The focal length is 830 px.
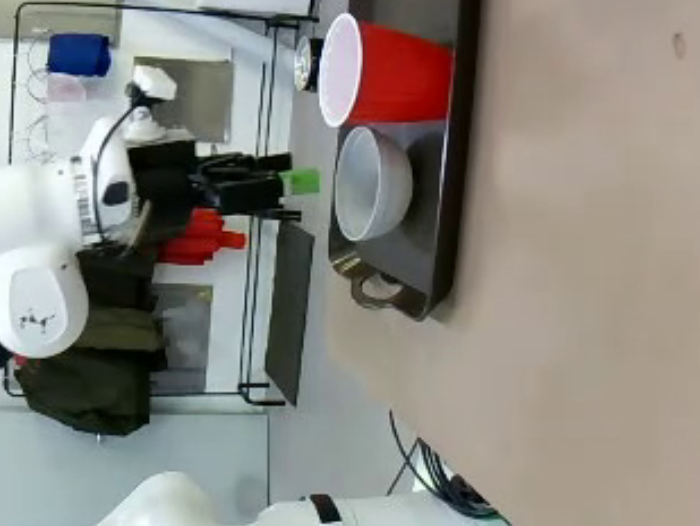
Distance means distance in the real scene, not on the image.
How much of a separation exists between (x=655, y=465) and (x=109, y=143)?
0.459 m

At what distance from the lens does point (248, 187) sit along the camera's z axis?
2.234ft

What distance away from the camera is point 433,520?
1039 mm

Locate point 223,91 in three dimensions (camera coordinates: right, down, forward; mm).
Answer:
(-698, -983, 4612)

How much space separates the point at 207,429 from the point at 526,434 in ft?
14.501

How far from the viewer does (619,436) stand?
20.29 inches

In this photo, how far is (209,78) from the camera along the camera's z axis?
4.583 meters

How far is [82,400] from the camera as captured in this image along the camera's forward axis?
438.3cm

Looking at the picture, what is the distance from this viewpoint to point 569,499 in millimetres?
570

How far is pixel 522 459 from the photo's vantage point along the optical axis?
63.6cm

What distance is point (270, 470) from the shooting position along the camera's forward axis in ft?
16.339

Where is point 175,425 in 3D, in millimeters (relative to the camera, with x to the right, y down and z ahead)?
(-1036, 967, 4803)

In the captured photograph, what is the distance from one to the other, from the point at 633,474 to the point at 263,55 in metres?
4.390

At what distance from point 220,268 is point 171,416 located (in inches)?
37.03

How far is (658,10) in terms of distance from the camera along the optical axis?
0.471 m

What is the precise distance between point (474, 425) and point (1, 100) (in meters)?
4.214

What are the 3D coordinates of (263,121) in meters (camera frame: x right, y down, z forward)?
(-0.476, -0.817, 4.685)

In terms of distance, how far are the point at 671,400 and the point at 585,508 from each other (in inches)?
4.91
